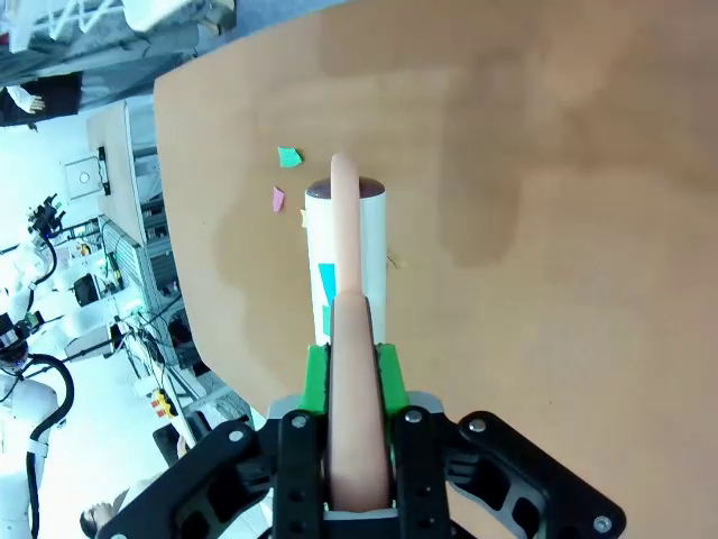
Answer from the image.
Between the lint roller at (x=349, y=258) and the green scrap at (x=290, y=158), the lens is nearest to the lint roller.
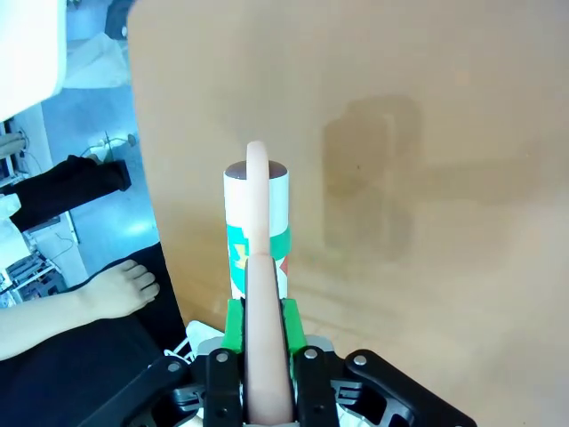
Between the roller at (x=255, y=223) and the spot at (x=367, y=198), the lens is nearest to the roller at (x=255, y=223).
